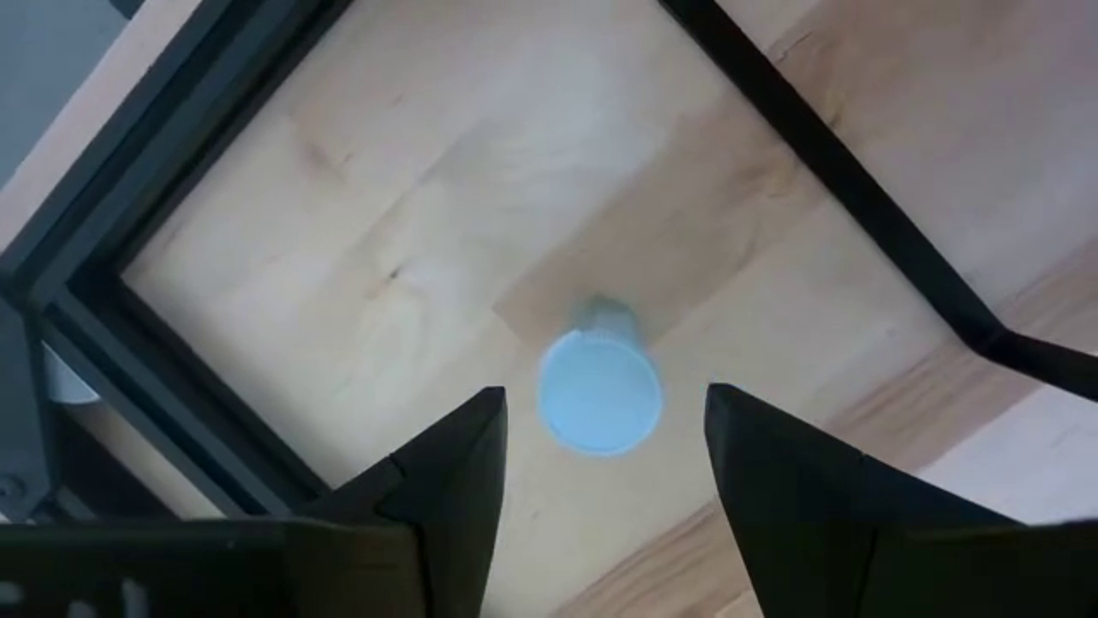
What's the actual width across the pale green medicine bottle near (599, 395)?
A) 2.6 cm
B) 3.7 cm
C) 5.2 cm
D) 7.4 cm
A
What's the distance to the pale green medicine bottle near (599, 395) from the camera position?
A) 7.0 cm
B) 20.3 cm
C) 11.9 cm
C
